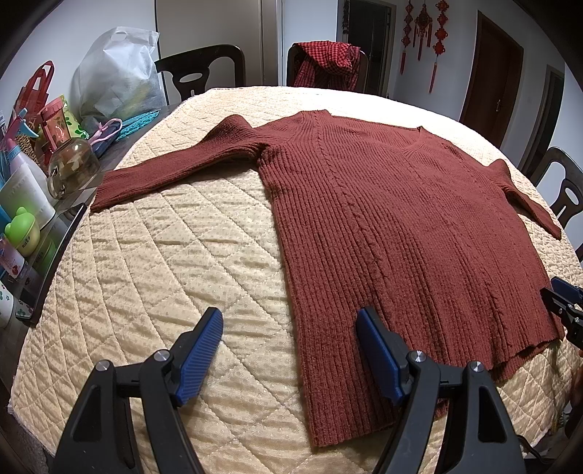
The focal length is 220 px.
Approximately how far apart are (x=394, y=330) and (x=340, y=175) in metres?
0.142

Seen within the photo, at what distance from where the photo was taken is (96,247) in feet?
0.489

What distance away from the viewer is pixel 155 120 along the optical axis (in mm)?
415

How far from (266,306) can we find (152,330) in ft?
0.234

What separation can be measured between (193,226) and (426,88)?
3.076 meters

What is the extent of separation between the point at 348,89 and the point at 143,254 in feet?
3.652

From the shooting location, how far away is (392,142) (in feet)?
0.873

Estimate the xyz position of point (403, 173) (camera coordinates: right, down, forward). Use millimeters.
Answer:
(124, -84, 208)

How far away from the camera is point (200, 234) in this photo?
158mm

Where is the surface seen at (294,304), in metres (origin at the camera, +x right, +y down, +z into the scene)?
(0.003, 0.029, 0.118)

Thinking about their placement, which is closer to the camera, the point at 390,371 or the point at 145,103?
the point at 390,371

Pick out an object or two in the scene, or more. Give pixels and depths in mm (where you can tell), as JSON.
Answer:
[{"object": "sweater", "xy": [401, 226], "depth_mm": 150}, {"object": "quilted worktop", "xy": [164, 262], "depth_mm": 141}, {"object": "glass jar", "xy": [73, 169]}]

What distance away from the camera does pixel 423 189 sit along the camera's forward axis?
0.190 m

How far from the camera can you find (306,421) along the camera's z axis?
3.26 inches

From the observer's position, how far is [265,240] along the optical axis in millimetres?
154

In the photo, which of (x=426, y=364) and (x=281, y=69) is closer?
(x=426, y=364)

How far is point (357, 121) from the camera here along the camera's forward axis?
12.48 inches

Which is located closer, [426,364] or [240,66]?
[426,364]
